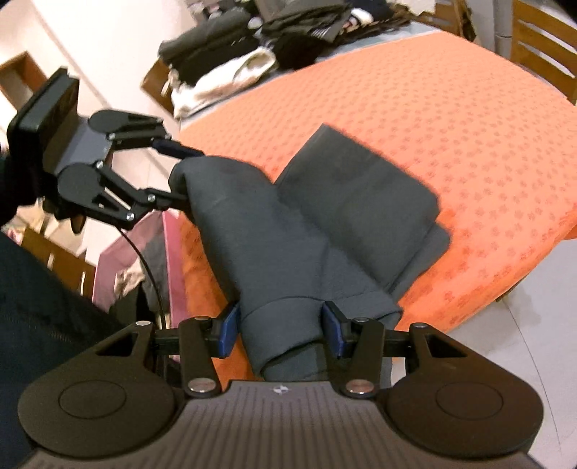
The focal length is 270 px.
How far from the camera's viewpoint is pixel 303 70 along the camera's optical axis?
20.96 inches

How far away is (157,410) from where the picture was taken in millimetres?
45

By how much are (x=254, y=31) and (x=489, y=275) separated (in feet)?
2.56

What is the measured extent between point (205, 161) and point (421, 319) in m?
0.24

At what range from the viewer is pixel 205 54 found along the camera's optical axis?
1.793ft

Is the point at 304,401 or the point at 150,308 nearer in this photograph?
the point at 304,401

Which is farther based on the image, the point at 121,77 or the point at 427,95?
the point at 121,77

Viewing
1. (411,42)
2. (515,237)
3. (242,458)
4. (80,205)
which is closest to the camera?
(242,458)

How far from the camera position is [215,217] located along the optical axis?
7.65 inches

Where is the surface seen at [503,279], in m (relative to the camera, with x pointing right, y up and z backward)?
(0.224, -0.036, -0.205)

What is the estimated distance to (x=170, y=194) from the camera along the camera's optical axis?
0.23m

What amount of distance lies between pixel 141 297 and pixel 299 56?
0.69 metres

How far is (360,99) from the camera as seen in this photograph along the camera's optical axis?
1.322ft

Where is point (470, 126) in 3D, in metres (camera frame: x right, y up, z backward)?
(0.275, 0.173, -0.298)

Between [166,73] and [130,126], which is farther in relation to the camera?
[166,73]

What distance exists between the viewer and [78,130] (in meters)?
0.19

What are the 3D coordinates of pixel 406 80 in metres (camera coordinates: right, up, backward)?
(0.230, 0.305, -0.398)

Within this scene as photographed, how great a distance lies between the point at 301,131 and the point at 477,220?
291mm

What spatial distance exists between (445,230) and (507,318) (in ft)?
2.80

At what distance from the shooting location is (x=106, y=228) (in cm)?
207.7

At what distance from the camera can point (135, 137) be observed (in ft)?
0.75

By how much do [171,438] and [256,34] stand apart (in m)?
0.82

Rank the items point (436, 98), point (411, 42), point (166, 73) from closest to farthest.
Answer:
point (436, 98)
point (411, 42)
point (166, 73)
